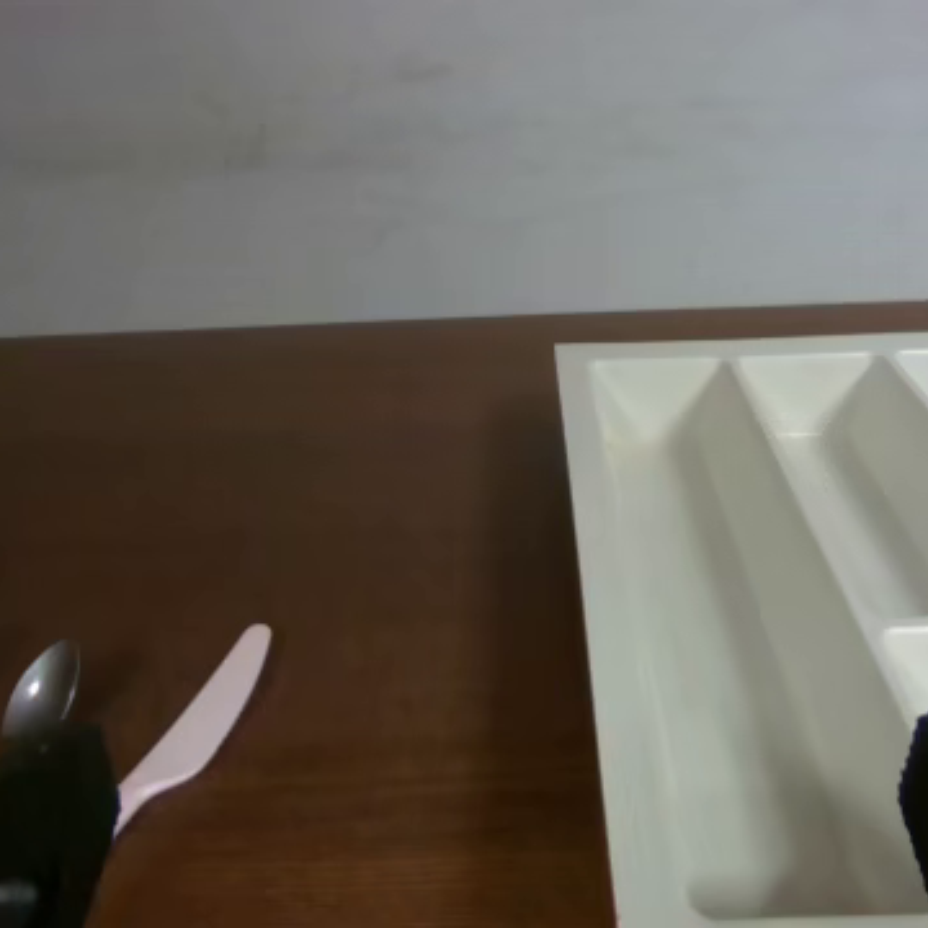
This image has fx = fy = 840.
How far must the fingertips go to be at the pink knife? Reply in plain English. Close to 9.8in.
